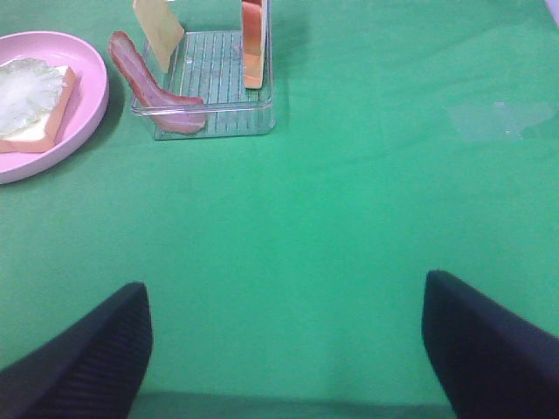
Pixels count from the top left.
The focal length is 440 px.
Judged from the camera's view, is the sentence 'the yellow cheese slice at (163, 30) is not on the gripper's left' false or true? False.
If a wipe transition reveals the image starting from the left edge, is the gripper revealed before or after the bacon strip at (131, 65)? After.
